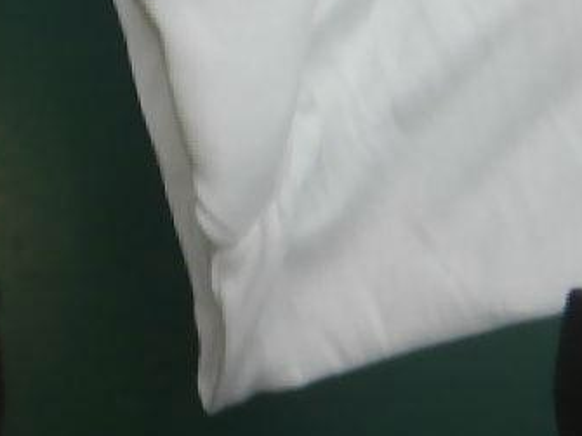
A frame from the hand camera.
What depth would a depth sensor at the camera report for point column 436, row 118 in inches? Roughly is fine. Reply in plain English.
9 inches or so.

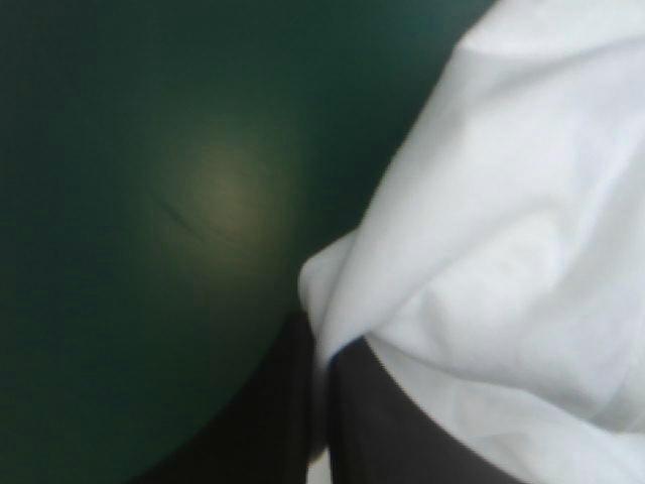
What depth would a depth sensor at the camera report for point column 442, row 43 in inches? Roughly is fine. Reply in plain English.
6 inches or so.

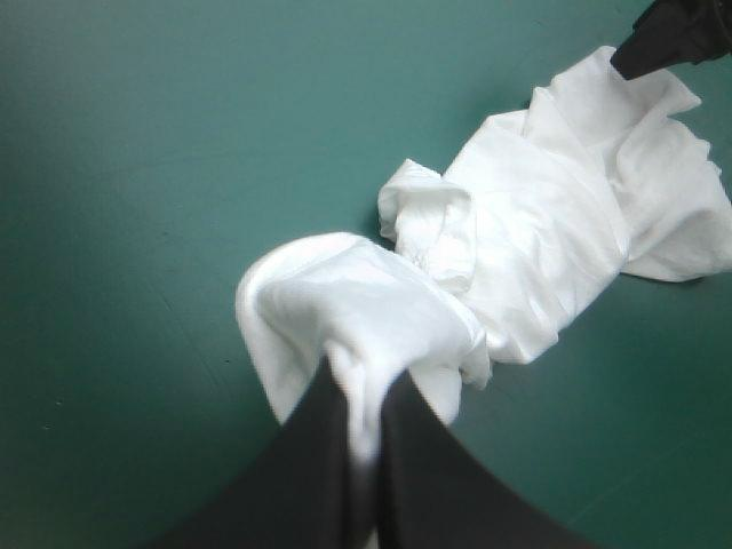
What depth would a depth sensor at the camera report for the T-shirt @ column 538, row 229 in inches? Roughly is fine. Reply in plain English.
13 inches or so.

